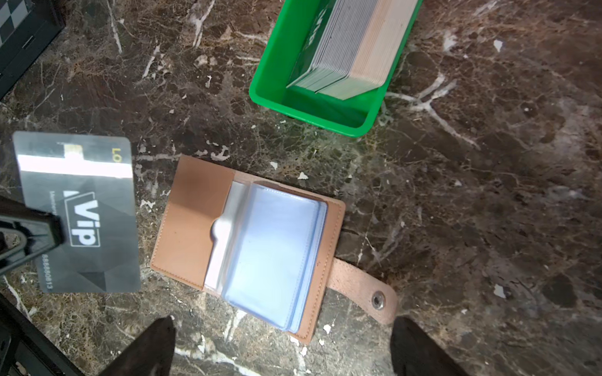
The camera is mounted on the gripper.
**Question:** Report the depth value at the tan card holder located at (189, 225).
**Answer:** 23.0cm.

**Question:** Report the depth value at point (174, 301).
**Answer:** 23.7cm.

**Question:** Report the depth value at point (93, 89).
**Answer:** 30.2cm.

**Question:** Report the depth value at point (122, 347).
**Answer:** 24.6cm.

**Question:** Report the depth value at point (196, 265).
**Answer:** 22.5cm.

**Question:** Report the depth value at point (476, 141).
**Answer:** 19.1cm.

